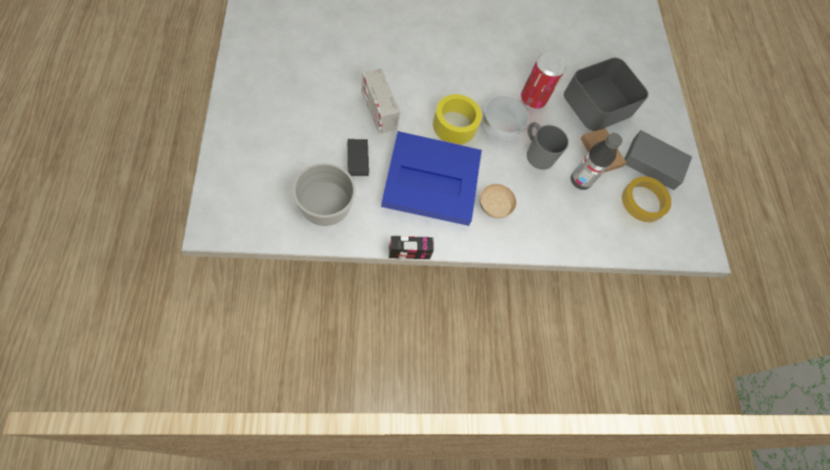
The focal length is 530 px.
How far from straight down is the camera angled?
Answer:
25°
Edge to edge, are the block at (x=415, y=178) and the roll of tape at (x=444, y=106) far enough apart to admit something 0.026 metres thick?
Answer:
No
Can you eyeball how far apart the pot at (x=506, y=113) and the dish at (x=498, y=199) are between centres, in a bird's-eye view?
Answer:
0.205 metres
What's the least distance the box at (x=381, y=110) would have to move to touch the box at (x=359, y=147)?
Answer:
0.037 metres
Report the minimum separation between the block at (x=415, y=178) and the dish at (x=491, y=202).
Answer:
0.010 metres
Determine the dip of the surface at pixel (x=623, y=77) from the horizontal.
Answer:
90°
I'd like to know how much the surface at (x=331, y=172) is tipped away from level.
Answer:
82°
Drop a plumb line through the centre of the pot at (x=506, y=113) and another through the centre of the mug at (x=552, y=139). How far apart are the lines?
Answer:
0.114 metres
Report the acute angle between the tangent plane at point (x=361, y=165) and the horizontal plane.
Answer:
2°
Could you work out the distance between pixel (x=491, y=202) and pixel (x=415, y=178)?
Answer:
0.169 metres
